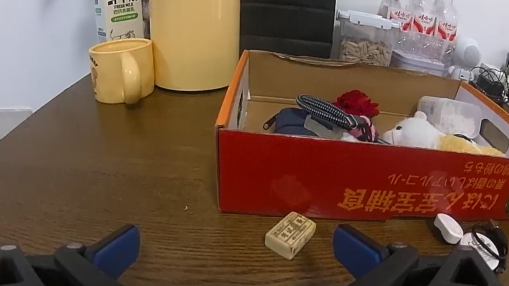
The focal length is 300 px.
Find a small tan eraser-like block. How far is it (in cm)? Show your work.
Pixel: (294, 230)
Edge pixels: (277, 223), (303, 245)
Apparent span = sqrt((303 - 277)^2 + (245 - 223)^2) = 34 px
Real span ≈ 2.3 cm
Depth = focal length * real span / apparent span = 300 * 2.3 / 34 = 20.3 cm
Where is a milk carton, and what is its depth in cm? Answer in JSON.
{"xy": [118, 1], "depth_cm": 44.3}
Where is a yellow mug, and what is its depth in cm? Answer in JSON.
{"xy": [122, 74], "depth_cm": 34.7}
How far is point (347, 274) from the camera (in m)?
0.175
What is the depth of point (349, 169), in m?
0.186
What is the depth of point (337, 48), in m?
0.545
